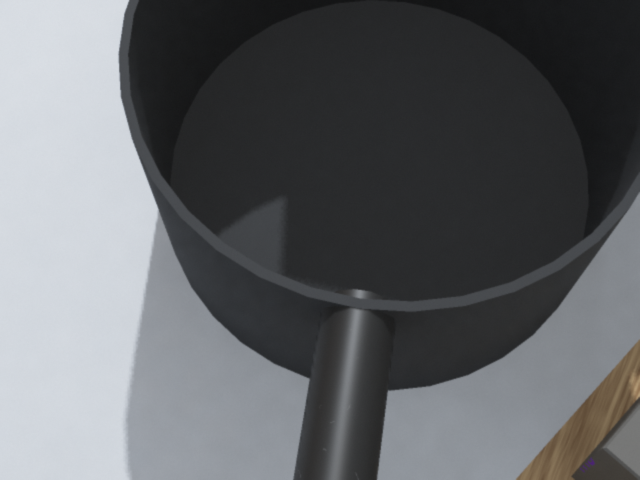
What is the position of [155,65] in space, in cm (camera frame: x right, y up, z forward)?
(-5.6, 6.0, 39.0)

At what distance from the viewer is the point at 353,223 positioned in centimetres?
42.7

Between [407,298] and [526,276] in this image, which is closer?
[526,276]

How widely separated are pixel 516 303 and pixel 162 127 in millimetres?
149

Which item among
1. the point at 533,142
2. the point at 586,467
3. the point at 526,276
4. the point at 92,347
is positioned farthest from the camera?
the point at 533,142

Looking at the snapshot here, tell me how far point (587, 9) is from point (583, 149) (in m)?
0.060

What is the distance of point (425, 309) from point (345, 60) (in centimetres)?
16.4

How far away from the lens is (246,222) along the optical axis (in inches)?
16.81

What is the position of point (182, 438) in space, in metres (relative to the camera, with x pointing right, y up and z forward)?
(-0.048, -0.069, 0.400)

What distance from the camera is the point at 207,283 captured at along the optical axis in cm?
37.5

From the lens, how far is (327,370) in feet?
1.017

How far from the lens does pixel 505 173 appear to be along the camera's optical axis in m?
0.435

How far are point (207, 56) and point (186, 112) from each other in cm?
2.3

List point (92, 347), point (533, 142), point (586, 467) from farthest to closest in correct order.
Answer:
point (533, 142)
point (92, 347)
point (586, 467)

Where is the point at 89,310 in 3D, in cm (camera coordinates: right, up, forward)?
(-8.4, -2.6, 41.8)

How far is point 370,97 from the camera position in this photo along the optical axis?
448 millimetres

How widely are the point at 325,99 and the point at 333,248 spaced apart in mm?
63

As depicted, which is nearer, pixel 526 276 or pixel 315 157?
pixel 526 276

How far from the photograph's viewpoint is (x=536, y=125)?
443 millimetres

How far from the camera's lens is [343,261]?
42.1 centimetres

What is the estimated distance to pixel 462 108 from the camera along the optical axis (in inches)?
17.56

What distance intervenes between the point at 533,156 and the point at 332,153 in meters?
0.077
